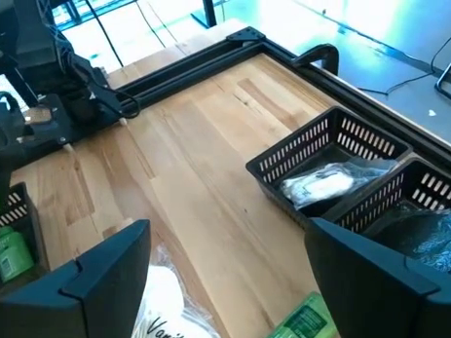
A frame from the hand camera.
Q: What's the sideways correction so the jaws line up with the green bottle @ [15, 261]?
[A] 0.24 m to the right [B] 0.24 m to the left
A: B
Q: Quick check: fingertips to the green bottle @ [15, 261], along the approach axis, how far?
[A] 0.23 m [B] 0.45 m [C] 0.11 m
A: A
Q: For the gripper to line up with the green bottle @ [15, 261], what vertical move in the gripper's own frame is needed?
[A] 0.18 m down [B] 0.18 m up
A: A
